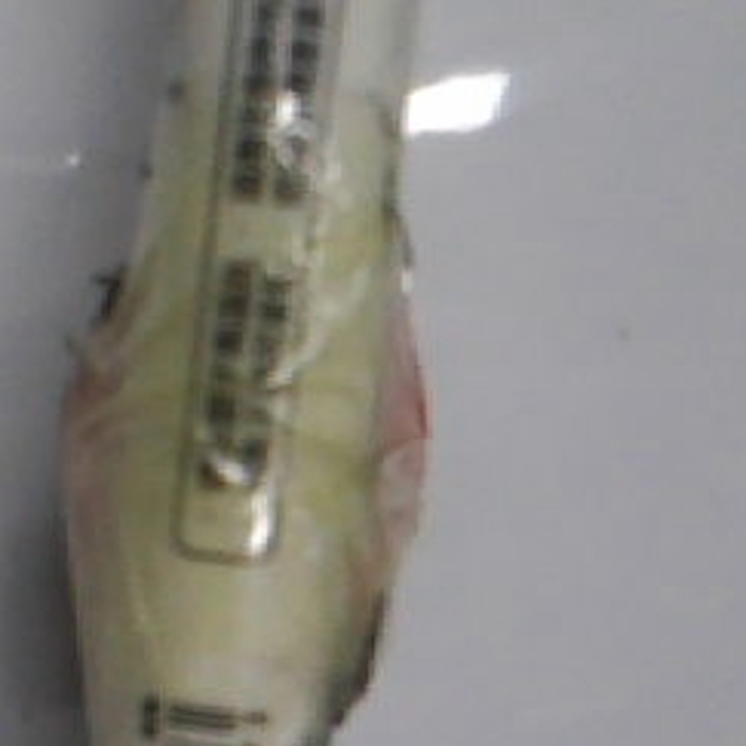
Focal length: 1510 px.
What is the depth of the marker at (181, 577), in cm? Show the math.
Actual span ≈ 1.9 cm
Endpoints: (73, 567), (381, 598)
Span in pixels = √((381 - 73)² + (598 - 567)²) = 310 px
Depth = focal length · actual span / span in pixels = 1510 · 1.9 / 310 = 9.3 cm
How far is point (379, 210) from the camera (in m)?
0.09
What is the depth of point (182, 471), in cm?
8.8
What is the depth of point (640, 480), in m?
0.14
